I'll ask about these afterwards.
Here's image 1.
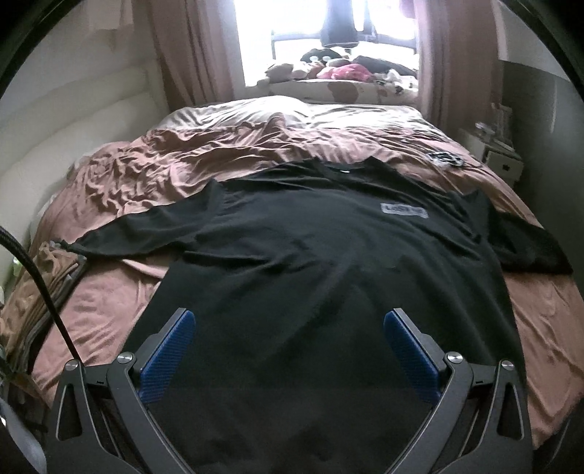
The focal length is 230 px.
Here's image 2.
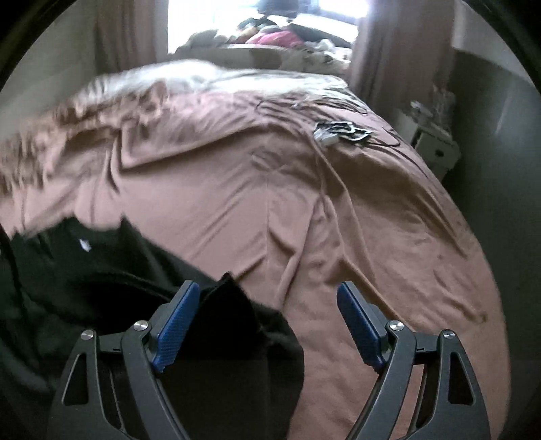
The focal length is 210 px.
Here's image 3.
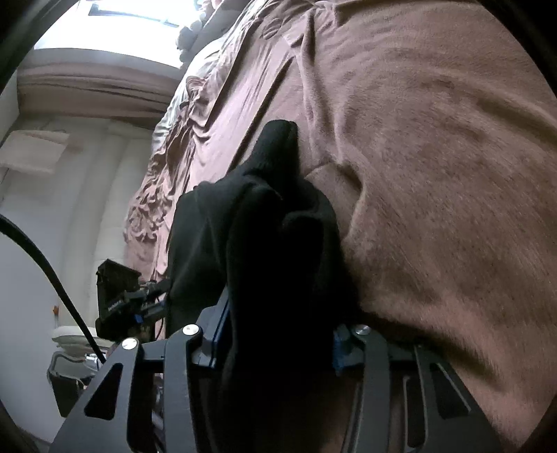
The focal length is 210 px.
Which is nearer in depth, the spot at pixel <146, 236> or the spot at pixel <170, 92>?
the spot at pixel <146, 236>
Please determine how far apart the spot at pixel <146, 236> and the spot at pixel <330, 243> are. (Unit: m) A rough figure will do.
around 1.0 metres
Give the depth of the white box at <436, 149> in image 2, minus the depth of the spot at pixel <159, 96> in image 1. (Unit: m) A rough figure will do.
-0.3 metres
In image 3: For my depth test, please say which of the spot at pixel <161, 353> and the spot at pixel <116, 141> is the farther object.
the spot at pixel <116, 141>
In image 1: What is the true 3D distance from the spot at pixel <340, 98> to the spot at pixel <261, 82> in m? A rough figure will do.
around 0.6 metres
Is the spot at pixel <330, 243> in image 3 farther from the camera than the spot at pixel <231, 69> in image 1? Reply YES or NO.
NO
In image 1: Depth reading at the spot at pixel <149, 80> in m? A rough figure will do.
around 1.2 metres
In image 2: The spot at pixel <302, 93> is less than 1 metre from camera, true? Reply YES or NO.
YES
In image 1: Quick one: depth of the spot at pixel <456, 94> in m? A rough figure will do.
around 1.1 metres
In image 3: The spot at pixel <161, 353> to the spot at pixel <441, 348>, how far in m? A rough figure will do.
around 0.1 metres
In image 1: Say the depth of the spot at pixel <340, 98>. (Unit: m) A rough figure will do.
around 1.4 metres
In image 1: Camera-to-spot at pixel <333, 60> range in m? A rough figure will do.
around 1.5 metres
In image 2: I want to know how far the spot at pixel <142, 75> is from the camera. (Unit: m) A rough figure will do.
around 0.6 metres
